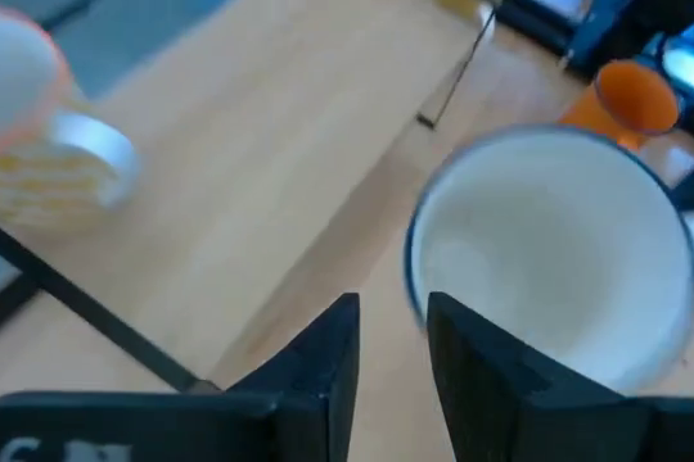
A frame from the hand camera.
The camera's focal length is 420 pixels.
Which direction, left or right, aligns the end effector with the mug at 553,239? Right
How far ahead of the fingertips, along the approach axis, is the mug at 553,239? 1.1 inches
